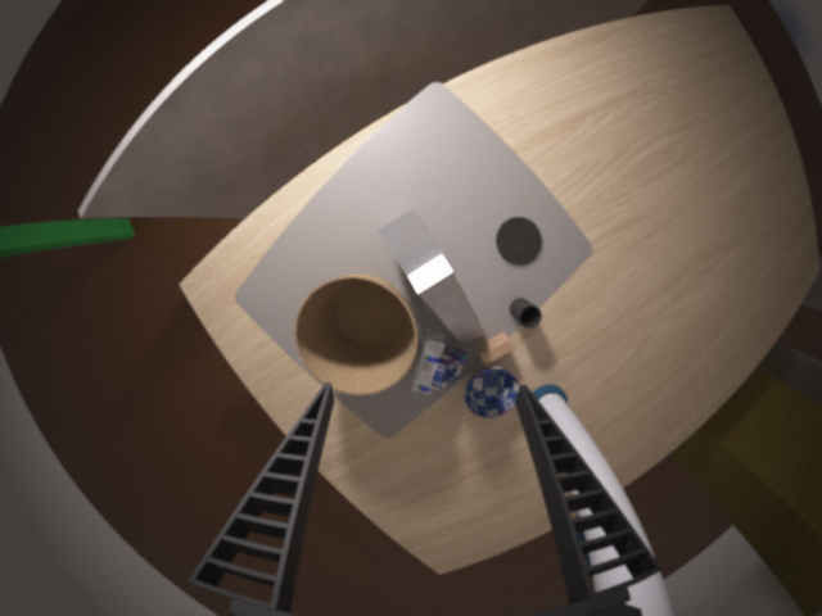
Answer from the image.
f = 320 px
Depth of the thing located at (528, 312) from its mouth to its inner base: 5.8 centimetres
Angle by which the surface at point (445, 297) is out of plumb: 41 deg
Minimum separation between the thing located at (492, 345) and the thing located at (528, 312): 3.3 centimetres
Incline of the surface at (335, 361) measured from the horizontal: 82 deg
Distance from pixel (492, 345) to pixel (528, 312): 9.6 centimetres
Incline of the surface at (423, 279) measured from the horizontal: 40 deg
